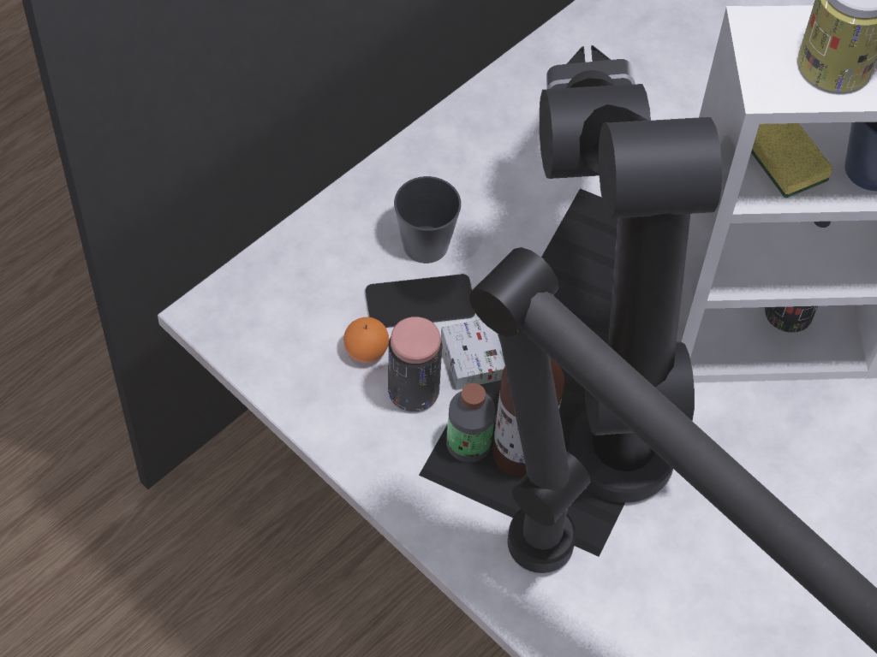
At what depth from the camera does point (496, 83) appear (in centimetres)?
261.1

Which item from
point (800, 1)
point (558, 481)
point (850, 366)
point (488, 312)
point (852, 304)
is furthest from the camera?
point (800, 1)

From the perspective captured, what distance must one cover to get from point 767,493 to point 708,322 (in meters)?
0.623

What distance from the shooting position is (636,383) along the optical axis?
178.7 centimetres

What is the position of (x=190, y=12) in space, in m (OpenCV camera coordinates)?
(-0.311, -0.398, 2.209)

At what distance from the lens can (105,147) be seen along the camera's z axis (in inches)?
89.03

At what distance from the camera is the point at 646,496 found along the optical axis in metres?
2.240

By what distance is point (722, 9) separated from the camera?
106.40 inches

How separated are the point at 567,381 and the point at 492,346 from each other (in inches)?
4.38

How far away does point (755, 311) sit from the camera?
7.830 feet

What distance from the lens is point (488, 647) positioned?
9.403 ft

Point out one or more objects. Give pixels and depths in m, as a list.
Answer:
- phone (420, 299): 2.393 m
- sponge (790, 157): 2.034 m

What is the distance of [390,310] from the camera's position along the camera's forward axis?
7.814 ft

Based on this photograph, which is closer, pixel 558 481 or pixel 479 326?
pixel 558 481

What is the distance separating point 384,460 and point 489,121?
22.82 inches

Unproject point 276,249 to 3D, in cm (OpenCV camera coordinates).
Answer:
(-22.5, -11.0, 244.0)

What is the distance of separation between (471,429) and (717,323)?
0.402m

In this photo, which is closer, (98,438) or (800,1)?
(800,1)
